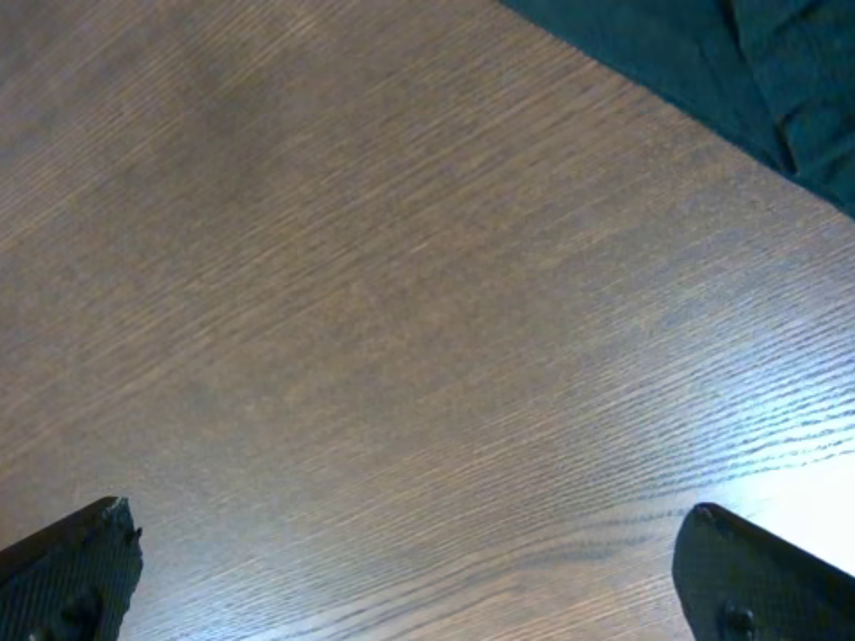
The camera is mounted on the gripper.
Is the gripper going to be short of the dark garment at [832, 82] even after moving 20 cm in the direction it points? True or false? False
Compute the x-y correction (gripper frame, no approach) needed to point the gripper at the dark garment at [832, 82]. Right: 16.5 cm and up: 6.2 cm
